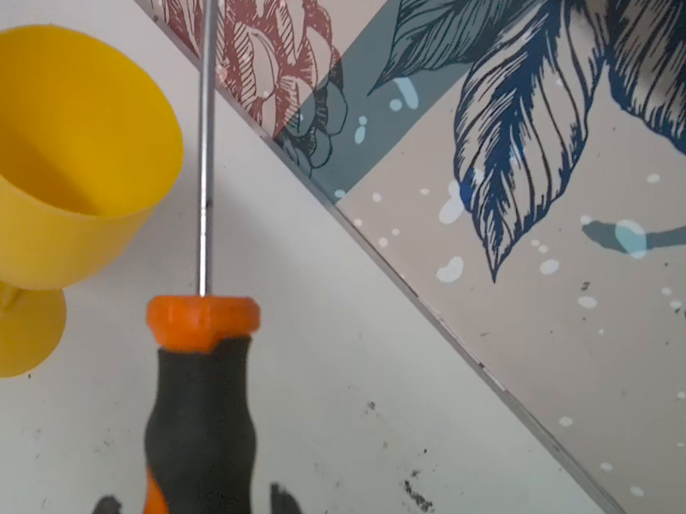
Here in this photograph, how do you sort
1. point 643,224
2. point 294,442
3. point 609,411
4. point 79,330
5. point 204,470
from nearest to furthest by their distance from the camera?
point 204,470 → point 79,330 → point 294,442 → point 643,224 → point 609,411

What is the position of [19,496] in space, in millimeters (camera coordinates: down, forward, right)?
(115, 246, -162)

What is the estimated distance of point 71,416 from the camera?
279mm

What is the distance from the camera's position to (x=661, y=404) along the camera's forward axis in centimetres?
53.3

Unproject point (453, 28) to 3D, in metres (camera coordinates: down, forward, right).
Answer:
(-0.167, 0.444, 0.080)

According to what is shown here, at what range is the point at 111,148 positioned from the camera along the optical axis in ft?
0.729

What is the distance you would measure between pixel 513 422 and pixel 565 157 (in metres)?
0.215

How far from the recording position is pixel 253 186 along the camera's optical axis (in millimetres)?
458

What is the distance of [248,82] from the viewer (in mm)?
522

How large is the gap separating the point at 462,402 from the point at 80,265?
38.0cm

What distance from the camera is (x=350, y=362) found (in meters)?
0.437

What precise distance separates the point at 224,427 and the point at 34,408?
0.243 metres

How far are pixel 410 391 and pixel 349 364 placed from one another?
0.189 ft

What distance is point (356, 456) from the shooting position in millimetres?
400

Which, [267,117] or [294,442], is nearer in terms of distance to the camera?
[294,442]

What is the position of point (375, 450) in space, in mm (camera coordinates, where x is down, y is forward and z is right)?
(129, 412, 17)

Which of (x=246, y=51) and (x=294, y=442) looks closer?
(x=294, y=442)

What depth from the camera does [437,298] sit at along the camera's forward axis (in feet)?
1.829

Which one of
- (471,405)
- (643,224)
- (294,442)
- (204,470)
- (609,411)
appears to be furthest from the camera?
(609,411)

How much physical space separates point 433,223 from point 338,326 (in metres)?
0.141

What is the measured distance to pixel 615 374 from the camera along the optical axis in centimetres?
53.5

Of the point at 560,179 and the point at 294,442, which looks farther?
the point at 560,179
